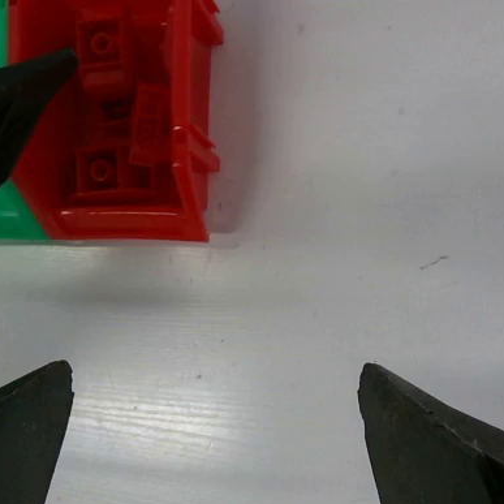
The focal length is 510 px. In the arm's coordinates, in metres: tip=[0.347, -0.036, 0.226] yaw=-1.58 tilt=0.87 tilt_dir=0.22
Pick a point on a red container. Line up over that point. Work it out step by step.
Red container: at (119, 162)
Going straight down, the gripper lands at: (310, 327)
Gap right in the picture ~ -0.122 m
Gap up in the picture ~ 0.112 m
Picture right, in the arm's axes = (cos(yaw), sin(yaw)) = (cos(-1.58), sin(-1.58)) = (-0.009, -1.000)
Picture up, in the arm's axes = (-sin(yaw), cos(yaw)) = (1.000, -0.009)
Move = gap right * picture right + gap up * picture up = -0.122 * (-0.009, -1.000) + 0.112 * (1.000, -0.009) = (0.113, 0.121) m
Goal = tip + move = (0.347, -0.036) + (0.113, 0.121) = (0.460, 0.085) m
Distance to move = sqrt(0.113**2 + 0.121**2) = 0.166 m
Already lined up (within 0.02 m)? 0.166 >= 0.02, so no
